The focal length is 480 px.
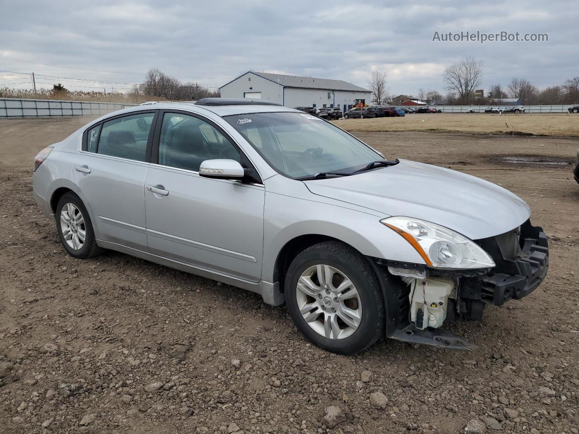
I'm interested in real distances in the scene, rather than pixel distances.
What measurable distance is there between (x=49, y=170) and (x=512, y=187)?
26.3 ft

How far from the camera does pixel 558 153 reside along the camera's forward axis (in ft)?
50.1

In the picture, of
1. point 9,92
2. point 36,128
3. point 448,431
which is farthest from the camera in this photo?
point 9,92

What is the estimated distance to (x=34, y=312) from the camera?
157 inches

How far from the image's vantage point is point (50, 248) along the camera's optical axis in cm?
560

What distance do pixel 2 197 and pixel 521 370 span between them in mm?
8561

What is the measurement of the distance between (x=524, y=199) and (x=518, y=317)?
481cm

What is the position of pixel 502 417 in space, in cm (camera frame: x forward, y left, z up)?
(268, -119, -112)

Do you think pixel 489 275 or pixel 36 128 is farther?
pixel 36 128

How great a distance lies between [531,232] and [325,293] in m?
1.67

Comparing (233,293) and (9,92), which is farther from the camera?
(9,92)

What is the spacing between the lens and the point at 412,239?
9.37 feet

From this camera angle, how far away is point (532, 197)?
8.27 metres

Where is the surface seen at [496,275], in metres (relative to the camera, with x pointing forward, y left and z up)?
(2.97, -1.28, -0.36)

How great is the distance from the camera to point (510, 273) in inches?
119

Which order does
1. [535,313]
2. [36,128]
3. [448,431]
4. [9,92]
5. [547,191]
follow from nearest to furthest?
[448,431] → [535,313] → [547,191] → [36,128] → [9,92]

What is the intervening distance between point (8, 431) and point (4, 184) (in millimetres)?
8647

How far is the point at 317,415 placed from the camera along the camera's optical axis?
2719 millimetres

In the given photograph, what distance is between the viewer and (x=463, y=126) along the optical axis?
2967 cm

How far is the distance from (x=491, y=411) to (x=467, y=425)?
21 centimetres

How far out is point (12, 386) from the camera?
296 centimetres

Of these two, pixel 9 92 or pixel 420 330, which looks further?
pixel 9 92

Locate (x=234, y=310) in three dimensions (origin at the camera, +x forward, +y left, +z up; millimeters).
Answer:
(4043, 468, -788)
